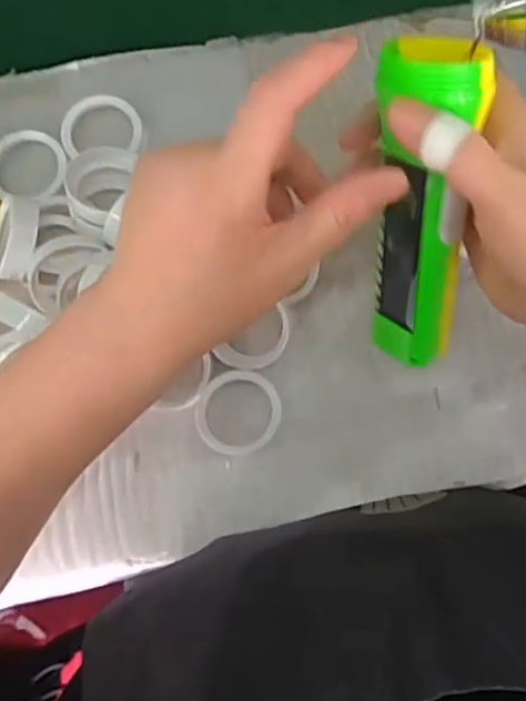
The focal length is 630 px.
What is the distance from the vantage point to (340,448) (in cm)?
39.9

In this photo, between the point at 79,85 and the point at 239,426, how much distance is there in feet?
0.845

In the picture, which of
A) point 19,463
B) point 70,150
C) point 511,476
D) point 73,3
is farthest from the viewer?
point 73,3

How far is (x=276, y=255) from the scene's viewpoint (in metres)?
0.262

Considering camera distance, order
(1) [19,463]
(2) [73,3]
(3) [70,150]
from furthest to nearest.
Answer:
(2) [73,3] → (3) [70,150] → (1) [19,463]

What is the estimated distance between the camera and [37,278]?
40.4 centimetres

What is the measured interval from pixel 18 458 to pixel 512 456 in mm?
281

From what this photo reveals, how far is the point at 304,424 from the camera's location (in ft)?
1.323

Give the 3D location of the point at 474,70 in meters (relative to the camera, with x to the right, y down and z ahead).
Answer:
(0.087, -0.114, 0.243)

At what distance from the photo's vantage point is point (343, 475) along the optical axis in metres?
0.396

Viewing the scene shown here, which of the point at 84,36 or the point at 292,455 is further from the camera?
the point at 84,36

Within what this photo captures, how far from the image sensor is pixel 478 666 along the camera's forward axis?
8.09 inches

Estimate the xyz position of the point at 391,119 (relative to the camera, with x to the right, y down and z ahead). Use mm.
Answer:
(53, -93, 245)

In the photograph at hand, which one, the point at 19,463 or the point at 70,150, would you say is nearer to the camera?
the point at 19,463

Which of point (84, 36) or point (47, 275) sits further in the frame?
point (84, 36)

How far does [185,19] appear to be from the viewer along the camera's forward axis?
1.926 feet

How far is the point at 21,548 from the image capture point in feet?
1.066

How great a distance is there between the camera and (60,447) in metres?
0.289

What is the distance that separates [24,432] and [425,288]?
7.53 inches

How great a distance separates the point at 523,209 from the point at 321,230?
0.277 feet

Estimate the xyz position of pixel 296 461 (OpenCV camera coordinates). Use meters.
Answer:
(0.025, 0.069, 0.402)

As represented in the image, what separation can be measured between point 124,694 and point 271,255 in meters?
0.166

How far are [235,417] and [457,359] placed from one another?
0.478 feet
